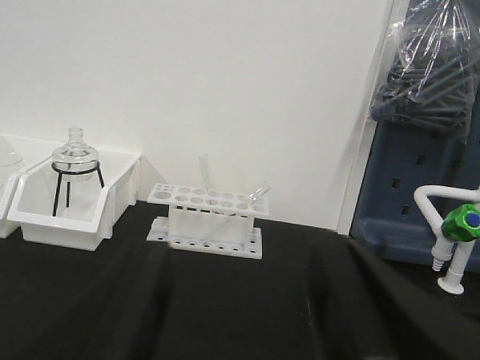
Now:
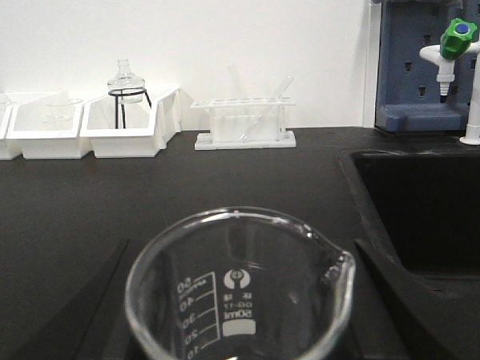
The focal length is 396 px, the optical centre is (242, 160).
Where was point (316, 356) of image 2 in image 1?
out of view
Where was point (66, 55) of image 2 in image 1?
[12, 96]
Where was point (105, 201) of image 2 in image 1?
[15, 343]
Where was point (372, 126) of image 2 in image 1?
[346, 233]
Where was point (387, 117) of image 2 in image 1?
[365, 239]
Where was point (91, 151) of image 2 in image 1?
[20, 230]
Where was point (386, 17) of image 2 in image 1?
[382, 129]
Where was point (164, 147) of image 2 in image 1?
[109, 236]
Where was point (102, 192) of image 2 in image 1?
[16, 321]
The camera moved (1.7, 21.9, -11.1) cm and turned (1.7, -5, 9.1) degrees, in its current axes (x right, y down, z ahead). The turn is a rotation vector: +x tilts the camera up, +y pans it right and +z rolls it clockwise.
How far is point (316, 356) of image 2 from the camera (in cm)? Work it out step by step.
In image 1: out of view, so can't triangulate
Estimated depth ~ 7.7 cm
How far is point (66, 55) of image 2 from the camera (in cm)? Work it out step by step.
In image 1: (12, 96)
Lens distortion: small
Without the rotation = (12, 96) rotated by (-1.7, 5, -9.1) degrees = (51, 143)
Parallax in y = 143 - 55 = 88 px
Pixels from centre = 143 - 160 = -17 px
Depth = (focal length * move down - pixels from centre * move ahead) / parallax = (396 * 21.9 - (-17) * (-11.1)) / 88 = (8672.4 - 188.7) / 88 = 8483.7 / 88 = 96.4 cm
